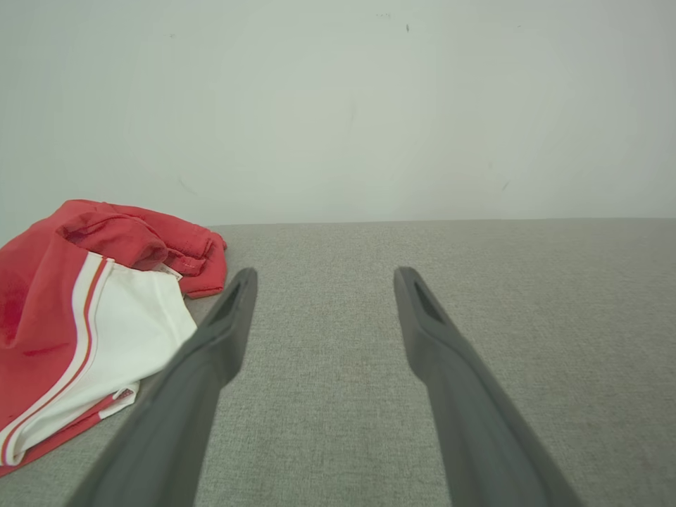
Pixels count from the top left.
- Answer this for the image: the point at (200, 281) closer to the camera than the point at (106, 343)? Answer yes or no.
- No
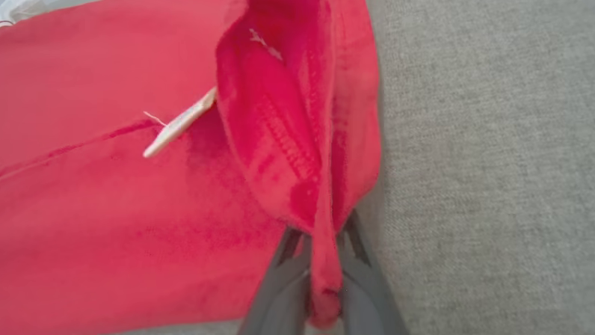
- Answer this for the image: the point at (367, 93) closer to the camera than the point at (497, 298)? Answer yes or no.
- No
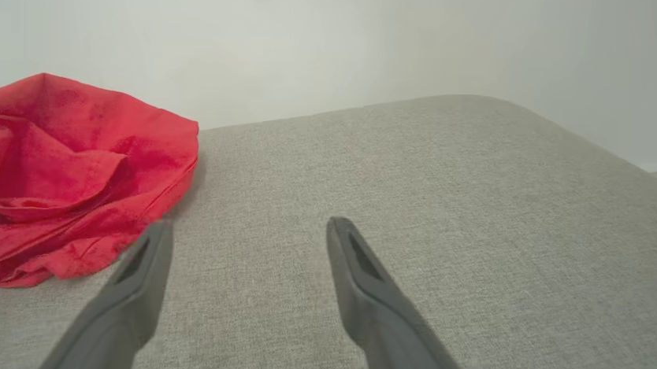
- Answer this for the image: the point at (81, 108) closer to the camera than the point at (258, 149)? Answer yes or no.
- Yes
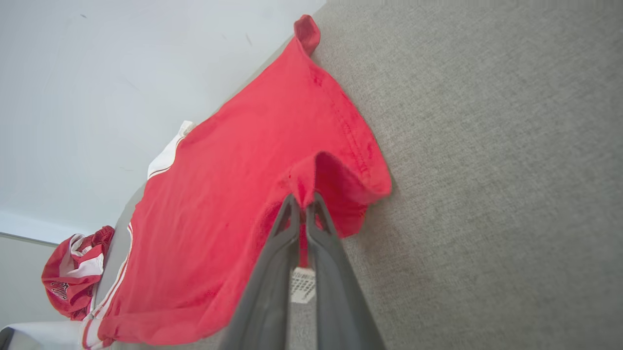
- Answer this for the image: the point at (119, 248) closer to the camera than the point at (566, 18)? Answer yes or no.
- No
